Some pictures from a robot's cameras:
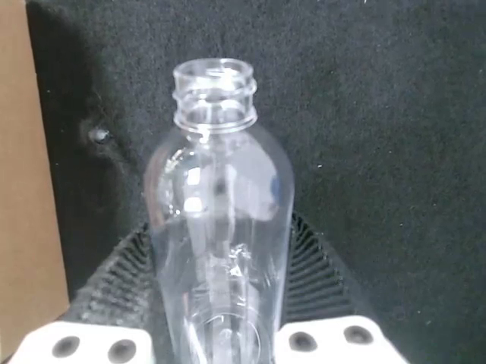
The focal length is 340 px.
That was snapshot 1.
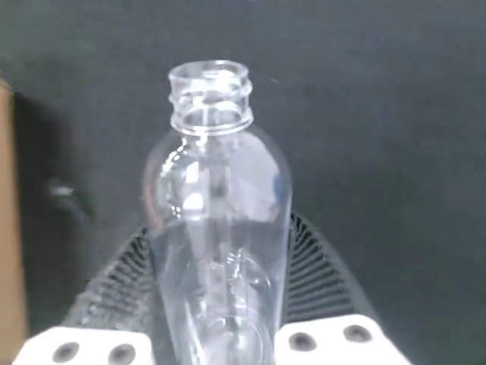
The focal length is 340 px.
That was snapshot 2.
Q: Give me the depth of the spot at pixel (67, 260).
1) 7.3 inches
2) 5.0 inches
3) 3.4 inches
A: 1
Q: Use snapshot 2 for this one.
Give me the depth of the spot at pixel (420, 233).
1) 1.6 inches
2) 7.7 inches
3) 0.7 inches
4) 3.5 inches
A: 2
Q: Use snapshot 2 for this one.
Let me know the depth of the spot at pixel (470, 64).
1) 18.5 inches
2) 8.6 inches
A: 2
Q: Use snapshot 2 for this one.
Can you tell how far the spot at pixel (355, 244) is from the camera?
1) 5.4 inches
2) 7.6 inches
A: 2
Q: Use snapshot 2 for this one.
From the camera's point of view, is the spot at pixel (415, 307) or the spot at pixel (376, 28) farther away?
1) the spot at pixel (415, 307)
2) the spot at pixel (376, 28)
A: 2
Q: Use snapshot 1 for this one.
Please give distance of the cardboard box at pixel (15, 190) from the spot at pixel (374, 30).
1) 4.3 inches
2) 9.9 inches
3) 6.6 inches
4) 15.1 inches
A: 3
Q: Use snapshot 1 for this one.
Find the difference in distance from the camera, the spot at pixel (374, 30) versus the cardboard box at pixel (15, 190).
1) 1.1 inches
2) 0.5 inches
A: 1
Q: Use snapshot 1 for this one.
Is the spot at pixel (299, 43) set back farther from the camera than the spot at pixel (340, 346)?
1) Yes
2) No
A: 1
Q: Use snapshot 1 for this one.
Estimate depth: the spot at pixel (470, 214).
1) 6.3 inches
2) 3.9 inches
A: 1
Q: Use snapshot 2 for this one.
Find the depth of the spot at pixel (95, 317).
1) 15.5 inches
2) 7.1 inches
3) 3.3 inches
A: 3
